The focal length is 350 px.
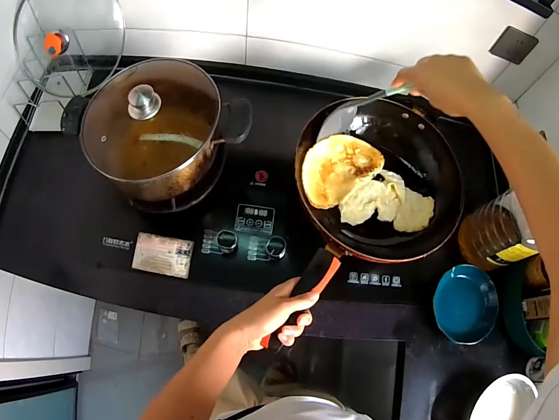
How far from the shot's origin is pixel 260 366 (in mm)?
1507

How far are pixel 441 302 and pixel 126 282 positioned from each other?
25.53 inches

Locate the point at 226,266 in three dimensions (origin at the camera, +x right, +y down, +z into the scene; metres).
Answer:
(-0.107, 0.111, 0.687)

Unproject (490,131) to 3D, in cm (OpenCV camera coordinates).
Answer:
(21.9, -8.3, 31.0)

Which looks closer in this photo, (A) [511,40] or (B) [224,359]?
(B) [224,359]

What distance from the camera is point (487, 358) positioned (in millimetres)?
644

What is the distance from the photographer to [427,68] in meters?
0.38

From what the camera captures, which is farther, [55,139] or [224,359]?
[55,139]

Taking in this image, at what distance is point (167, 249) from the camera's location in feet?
2.23

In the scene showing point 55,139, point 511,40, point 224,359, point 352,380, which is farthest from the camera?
point 352,380

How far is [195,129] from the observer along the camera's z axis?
2.138 feet

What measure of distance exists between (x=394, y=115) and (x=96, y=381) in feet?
5.23

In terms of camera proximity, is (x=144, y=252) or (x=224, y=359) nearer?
(x=224, y=359)

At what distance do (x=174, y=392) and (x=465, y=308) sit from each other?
593 millimetres

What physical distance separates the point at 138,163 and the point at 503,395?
854mm

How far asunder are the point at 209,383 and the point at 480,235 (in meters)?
0.59

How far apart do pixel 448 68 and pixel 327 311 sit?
0.49 m

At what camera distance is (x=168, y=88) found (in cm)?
60.8

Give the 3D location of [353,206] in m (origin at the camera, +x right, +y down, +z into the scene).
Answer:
(0.136, -0.007, 0.634)

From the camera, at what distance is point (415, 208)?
2.109 ft

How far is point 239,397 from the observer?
53.2 centimetres

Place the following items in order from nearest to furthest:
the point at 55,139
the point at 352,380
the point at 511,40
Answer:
the point at 511,40
the point at 55,139
the point at 352,380

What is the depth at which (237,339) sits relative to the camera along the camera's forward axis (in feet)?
1.34
